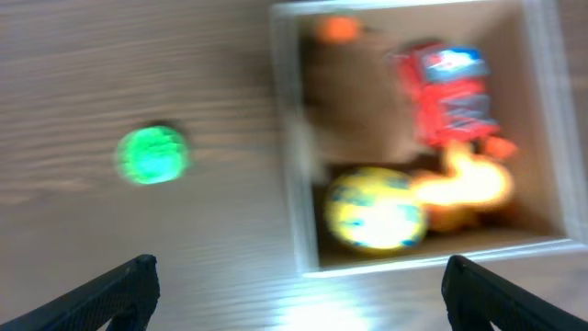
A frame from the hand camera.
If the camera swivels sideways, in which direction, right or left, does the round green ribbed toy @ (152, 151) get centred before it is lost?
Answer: left
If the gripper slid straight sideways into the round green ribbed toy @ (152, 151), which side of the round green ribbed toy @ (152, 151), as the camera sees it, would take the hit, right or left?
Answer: right
